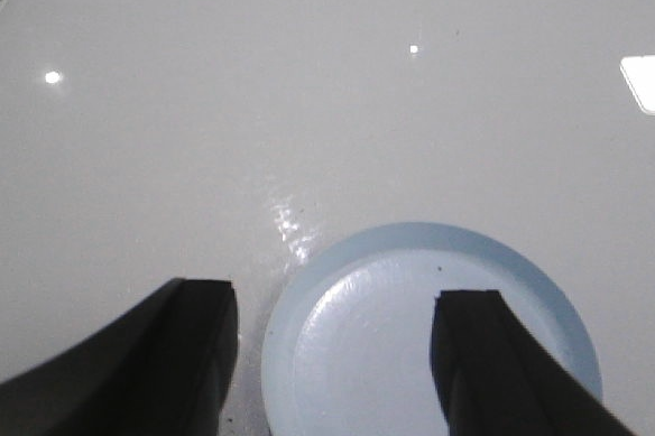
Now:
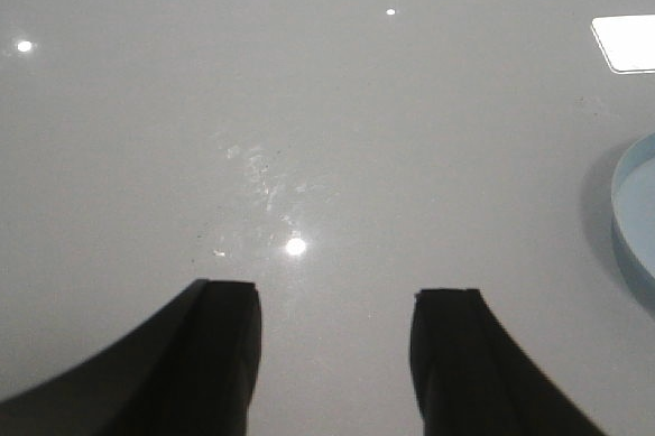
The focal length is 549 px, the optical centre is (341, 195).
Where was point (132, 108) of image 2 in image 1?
[138, 155]
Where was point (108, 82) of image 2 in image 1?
[112, 124]
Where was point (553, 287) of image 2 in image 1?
[644, 398]
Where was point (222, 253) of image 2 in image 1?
hidden
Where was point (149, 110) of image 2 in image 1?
[156, 158]
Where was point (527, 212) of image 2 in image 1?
[605, 296]
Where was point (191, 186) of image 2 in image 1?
[198, 250]
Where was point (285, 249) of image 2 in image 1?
[307, 334]
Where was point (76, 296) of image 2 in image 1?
hidden
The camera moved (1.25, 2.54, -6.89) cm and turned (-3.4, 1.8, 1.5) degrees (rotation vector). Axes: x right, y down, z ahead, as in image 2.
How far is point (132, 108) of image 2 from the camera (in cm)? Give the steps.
Same point in image 1: (138, 155)
Lens distortion: small
Corrected for the turn = (138, 155) rotated by (3.4, -1.8, -1.5) degrees = (115, 127)
Shift in y = 127 - 108 = 19 px
Pixels from centre = 127 - 195 = -68 px
Depth = (focal length · move down - pixels from centre · move ahead) / shift = (549 · 2.54 - (-68) · (-6.89)) / 19 = (1394.46 - 468.52) / 19 = 925.94 / 19 = 48.7 cm
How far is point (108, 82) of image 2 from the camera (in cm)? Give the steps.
Same point in image 1: (112, 124)
Lens distortion: small
Corrected for the turn = (112, 124) rotated by (3.4, -1.8, -1.5) degrees = (87, 96)
Shift in x = 87 - 108 = -21 px
Pixels from centre = 87 - 341 = -254 px
Depth = (focal length · move right - pixels from centre · move ahead) / shift = (549 · 1.25 - (-254) · (-6.89)) / (-21) = (686.25 - 1750.06) / (-21) = -1063.81 / (-21) = 50.7 cm
